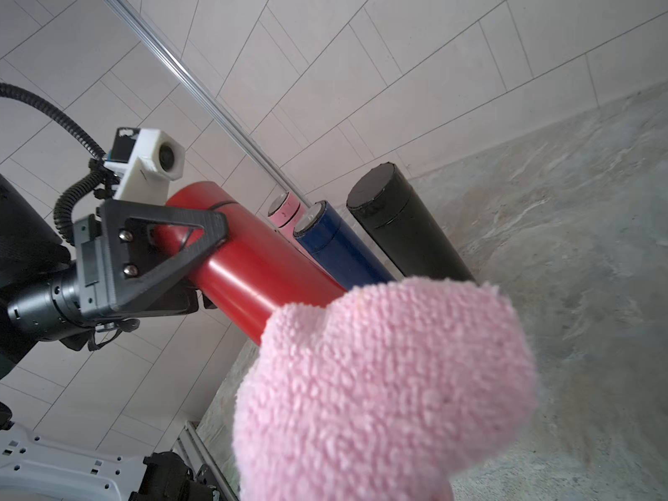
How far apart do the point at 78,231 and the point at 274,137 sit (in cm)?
71.2

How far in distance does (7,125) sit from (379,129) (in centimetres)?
82.7

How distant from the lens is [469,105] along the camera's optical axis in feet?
1.834

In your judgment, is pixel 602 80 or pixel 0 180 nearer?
pixel 0 180

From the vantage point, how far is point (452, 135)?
611 mm

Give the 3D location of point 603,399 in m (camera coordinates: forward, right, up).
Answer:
(0.265, 0.237, -0.123)

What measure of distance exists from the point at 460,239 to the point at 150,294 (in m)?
0.458

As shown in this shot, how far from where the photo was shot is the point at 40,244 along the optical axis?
189mm

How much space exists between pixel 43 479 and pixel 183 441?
404 millimetres

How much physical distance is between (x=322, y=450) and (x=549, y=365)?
34.9 cm

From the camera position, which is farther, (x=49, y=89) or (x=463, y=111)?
(x=49, y=89)

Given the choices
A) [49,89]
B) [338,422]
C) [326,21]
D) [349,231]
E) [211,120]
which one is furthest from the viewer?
[211,120]

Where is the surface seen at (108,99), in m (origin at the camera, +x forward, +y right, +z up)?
(0.697, -0.585, 0.363)

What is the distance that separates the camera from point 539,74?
1.611ft

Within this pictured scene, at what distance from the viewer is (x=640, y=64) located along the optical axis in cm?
44.4

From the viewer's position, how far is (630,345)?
0.912 feet

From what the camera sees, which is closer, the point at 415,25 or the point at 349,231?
the point at 349,231

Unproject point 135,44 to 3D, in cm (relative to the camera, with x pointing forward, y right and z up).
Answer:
(74.2, -54.0, 51.8)

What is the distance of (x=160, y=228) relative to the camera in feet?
0.581

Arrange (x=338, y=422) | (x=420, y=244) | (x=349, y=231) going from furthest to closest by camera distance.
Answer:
(x=349, y=231), (x=420, y=244), (x=338, y=422)

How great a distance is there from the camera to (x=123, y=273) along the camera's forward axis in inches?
6.26

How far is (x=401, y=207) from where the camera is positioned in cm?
29.8

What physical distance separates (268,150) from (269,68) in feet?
0.784
